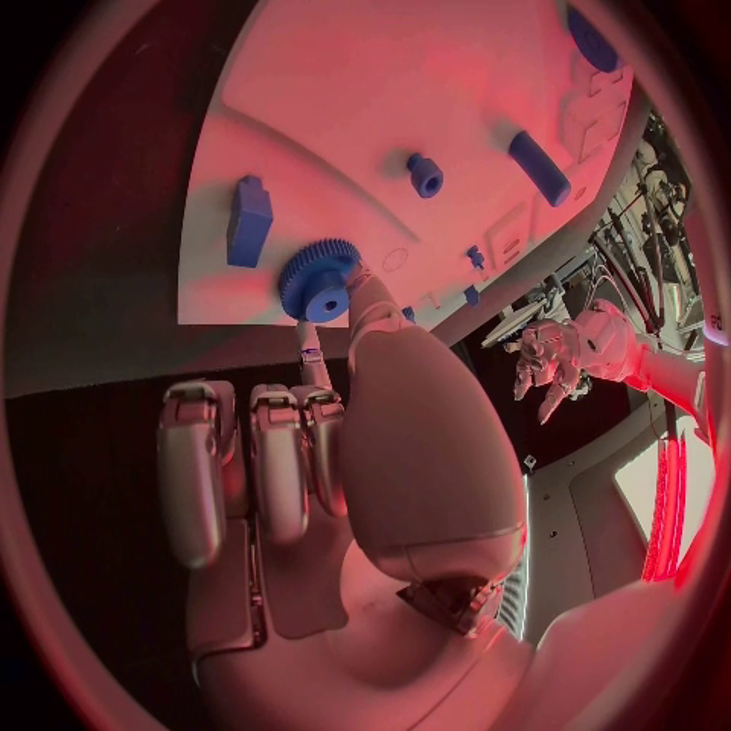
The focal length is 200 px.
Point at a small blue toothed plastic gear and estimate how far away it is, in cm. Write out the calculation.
Location: (317, 280)
Edge pixels: (282, 270), (346, 286)
Apparent size = √((346 - 282)² + (286 - 270)²) = 66 px
True size ≈ 4.0 cm
Distance from the camera = focal length × true size / apparent size = 200 × 4.0 / 66 = 12.1 cm
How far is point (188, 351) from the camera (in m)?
0.139
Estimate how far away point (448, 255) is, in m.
0.181
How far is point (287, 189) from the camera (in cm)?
7.6
